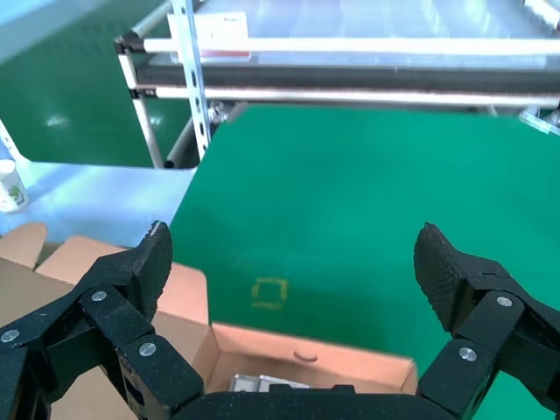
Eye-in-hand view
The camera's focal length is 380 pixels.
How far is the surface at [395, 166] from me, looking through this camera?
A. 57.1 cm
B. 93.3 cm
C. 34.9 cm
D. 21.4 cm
A.
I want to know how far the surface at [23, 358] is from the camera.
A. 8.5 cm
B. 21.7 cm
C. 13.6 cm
A.
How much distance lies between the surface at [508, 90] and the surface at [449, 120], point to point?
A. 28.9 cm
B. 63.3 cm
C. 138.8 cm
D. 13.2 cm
A.
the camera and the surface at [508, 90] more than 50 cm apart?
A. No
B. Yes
B.
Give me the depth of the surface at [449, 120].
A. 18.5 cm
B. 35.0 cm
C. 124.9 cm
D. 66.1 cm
D.
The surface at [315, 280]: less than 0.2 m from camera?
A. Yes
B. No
B.
